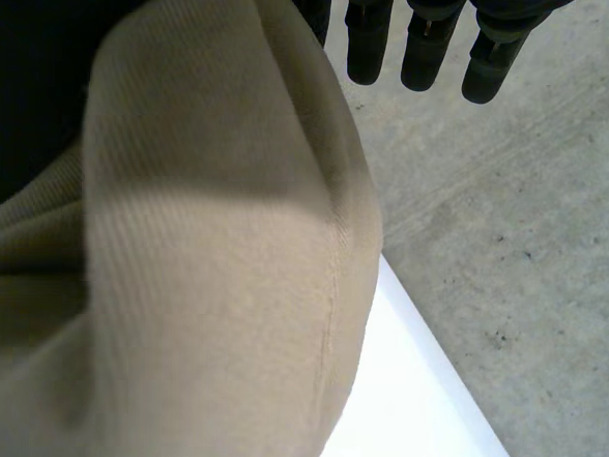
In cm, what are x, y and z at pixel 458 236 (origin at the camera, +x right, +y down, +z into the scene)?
(22.3, 1.2, 60.1)

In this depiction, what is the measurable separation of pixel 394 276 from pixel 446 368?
0.144 metres

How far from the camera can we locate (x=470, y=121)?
620mm

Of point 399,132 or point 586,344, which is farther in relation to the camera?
point 399,132

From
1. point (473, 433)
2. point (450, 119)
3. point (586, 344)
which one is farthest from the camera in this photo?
point (450, 119)

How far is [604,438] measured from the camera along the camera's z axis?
19.46 inches

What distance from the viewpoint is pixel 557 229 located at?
1.802 feet

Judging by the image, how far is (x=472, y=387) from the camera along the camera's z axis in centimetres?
56.0

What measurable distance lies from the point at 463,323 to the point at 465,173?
218 mm

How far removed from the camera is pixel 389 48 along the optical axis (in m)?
0.695

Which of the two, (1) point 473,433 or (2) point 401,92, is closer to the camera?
(1) point 473,433

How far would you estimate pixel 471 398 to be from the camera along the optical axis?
55.1 centimetres

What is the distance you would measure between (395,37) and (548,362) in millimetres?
545

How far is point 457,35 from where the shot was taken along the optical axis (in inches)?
25.53

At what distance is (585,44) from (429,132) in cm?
23.1

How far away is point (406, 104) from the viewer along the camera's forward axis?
2.187 ft

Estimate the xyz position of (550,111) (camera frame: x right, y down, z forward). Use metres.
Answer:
(0.343, -0.163, 0.576)
